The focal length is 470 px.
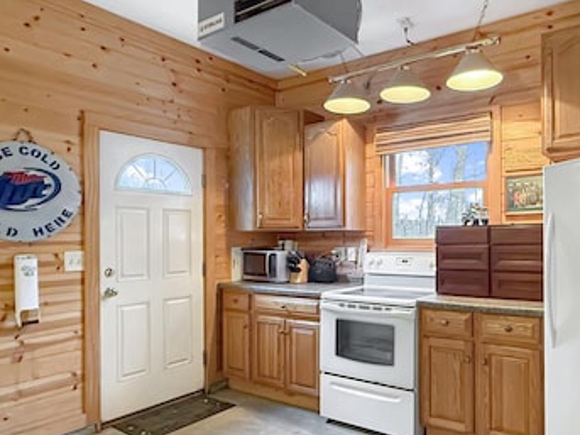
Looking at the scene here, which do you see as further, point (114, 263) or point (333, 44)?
point (114, 263)

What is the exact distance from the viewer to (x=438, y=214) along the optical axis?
3.67 metres

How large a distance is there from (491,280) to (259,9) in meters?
2.03

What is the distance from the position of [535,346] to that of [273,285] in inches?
85.6

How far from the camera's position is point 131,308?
367 centimetres

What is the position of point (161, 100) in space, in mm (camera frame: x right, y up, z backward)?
(-934, 891, -3866)

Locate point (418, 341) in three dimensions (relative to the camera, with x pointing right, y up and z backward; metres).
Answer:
(0.82, -0.78, -2.82)

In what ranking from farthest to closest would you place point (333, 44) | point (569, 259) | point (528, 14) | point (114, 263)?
point (114, 263) → point (528, 14) → point (333, 44) → point (569, 259)

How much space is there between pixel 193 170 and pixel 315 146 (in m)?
1.03

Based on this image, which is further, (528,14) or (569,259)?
(528,14)

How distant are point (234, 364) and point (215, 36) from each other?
8.73 feet

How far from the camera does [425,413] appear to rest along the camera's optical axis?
2797 millimetres

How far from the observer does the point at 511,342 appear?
2.45m

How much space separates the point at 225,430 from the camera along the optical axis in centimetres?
328

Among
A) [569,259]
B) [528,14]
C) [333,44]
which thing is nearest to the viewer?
[569,259]

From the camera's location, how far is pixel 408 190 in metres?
3.87

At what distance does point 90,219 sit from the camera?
11.4ft

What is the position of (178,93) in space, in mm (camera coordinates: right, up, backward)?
(-834, 976, -3976)

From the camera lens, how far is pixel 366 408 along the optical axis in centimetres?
301

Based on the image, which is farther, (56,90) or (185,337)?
(185,337)

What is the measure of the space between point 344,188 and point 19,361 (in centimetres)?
247

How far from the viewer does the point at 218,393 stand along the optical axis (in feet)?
13.3

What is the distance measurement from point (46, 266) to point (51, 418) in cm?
96
